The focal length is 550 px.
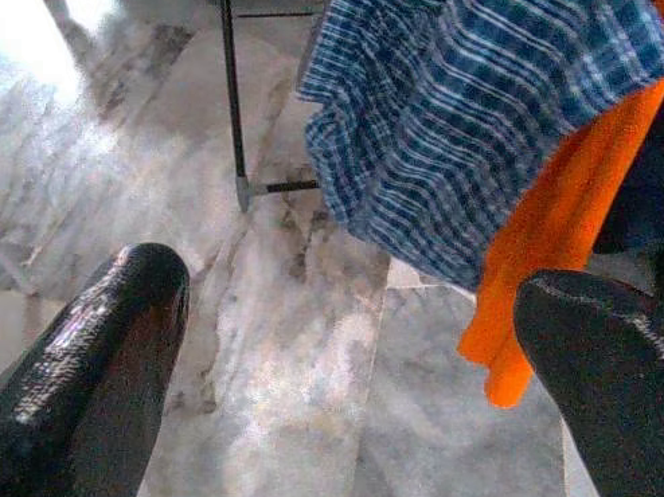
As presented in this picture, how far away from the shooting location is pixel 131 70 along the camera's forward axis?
4.231ft

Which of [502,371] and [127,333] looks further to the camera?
[502,371]

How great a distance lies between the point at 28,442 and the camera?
0.055 metres

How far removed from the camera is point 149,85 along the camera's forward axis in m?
1.260

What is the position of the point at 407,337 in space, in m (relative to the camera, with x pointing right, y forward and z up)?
(0.127, 0.910, -0.149)

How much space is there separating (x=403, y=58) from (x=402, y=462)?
1.881 feet

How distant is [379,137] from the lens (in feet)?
1.695

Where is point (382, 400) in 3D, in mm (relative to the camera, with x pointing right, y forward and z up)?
(78, 839, -235)

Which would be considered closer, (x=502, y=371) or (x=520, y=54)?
(x=520, y=54)

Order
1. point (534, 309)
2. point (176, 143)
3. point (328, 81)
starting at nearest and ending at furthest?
1. point (534, 309)
2. point (328, 81)
3. point (176, 143)

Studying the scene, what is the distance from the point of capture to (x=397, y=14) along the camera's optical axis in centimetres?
43.7

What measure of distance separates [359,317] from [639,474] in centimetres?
85.9

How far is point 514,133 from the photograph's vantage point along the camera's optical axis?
0.388 m

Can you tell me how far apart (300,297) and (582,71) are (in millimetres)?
673

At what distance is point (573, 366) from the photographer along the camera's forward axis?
3.43 inches

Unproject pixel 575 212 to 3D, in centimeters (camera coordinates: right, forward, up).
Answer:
(18.2, 40.6, 2.6)

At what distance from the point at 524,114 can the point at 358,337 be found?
58.5 centimetres

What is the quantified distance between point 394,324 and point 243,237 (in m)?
0.319

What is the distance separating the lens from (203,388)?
826 mm

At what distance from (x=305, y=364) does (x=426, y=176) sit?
1.607 ft

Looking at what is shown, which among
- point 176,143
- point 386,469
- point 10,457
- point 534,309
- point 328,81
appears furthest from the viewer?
point 176,143

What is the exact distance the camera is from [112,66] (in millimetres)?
1295
